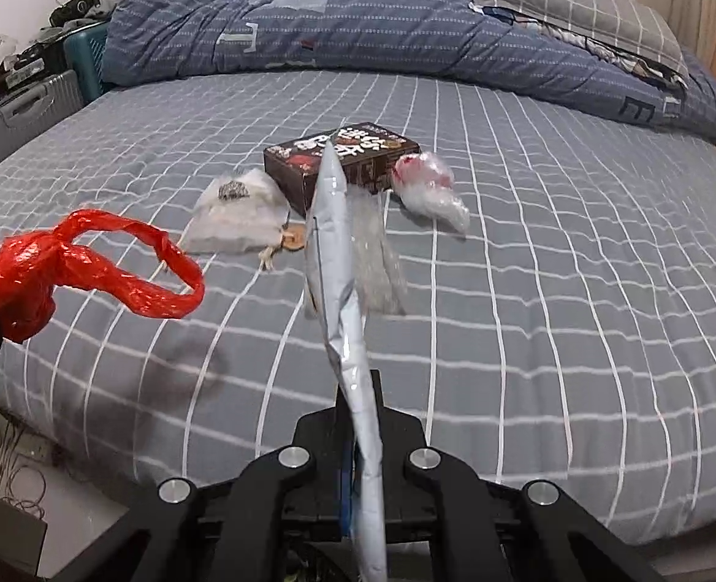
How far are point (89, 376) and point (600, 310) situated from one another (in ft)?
1.372

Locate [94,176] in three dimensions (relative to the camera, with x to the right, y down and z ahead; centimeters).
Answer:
(-40.2, -17.4, 45.3)

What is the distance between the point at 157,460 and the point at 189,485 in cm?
19.0

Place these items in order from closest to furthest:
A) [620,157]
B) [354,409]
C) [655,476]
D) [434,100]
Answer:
1. [354,409]
2. [655,476]
3. [620,157]
4. [434,100]

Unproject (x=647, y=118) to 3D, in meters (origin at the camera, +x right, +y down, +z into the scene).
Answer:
(0.800, -0.480, 0.734)

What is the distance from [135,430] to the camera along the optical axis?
0.215 m

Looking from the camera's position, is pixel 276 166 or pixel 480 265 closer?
pixel 480 265

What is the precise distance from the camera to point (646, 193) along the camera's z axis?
1.441 feet

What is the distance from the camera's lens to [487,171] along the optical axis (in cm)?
45.0

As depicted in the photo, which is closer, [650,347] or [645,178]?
[650,347]

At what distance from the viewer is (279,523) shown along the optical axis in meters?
0.060

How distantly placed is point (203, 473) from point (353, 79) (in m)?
0.873

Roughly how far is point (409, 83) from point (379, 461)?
907 mm

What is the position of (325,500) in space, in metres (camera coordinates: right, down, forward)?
(-0.007, 0.043, 0.069)

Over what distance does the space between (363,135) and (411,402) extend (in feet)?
1.015

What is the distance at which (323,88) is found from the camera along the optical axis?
0.748 metres

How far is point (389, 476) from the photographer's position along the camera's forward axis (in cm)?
7.7

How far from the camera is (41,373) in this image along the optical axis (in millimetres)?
230

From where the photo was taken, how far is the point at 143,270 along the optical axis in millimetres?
307

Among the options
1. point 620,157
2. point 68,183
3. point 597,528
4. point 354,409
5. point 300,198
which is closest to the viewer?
point 597,528

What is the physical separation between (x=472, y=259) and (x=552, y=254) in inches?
3.46

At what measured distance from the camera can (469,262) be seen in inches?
12.63

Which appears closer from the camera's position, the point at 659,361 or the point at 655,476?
the point at 655,476
